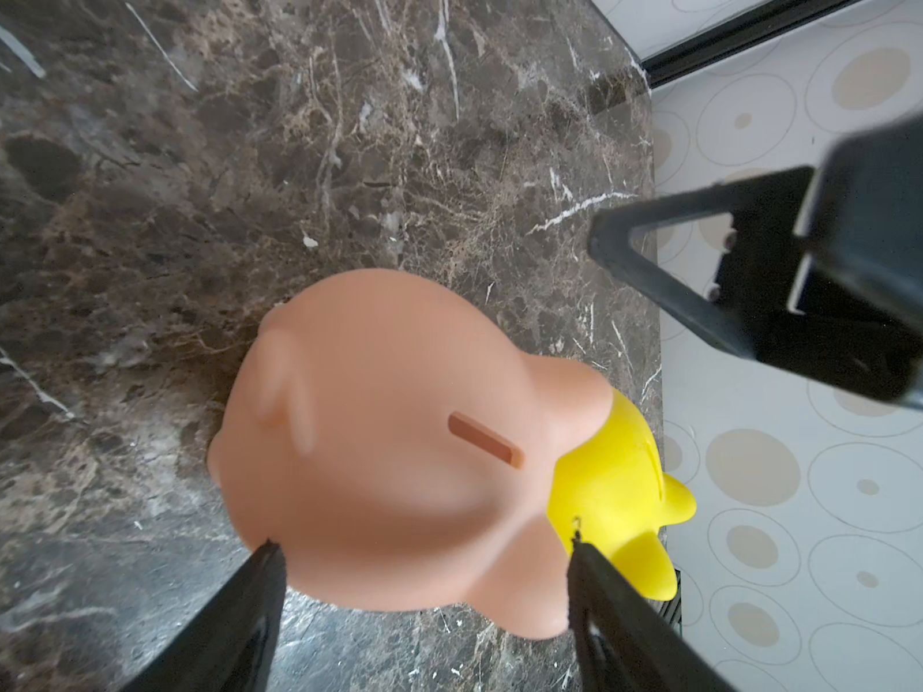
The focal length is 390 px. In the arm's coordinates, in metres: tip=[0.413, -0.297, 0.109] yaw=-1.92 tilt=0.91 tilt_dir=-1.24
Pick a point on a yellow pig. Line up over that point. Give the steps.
Yellow pig: at (612, 480)
Where the gripper would land: (419, 562)
Offset right in the picture ≈ 0.130 m
Offset up in the picture ≈ -0.006 m (as if seen from straight overhead; perspective puts the point's pixel above the landing spot)
Picture right, in the arm's axes = (cos(yaw), sin(yaw)) = (cos(-1.92), sin(-1.92)) = (-0.342, -0.940)
Picture up, in the arm's axes = (-sin(yaw), cos(yaw)) = (0.940, -0.342)
Move = offset right * picture right + offset up * picture up = 0.130 * (-0.342, -0.940) + (-0.006) * (0.940, -0.342) = (-0.050, -0.120) m
New position = tip + move = (0.413, -0.297) + (-0.050, -0.120) = (0.363, -0.417) m
Length of the move = sqrt((-0.050)^2 + (-0.120)^2) = 0.130 m
Lined up before the move (within 0.02 m)? 0.130 >= 0.02, so no
